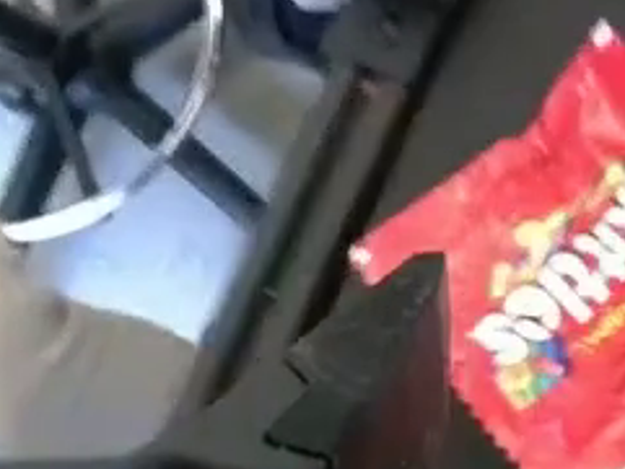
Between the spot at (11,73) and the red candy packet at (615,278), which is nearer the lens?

the red candy packet at (615,278)

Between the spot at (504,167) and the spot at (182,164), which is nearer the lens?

the spot at (504,167)

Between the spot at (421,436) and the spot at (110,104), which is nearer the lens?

the spot at (421,436)

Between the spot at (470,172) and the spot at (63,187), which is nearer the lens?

the spot at (470,172)

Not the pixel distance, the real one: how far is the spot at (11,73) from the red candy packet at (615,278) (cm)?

~97.5 cm

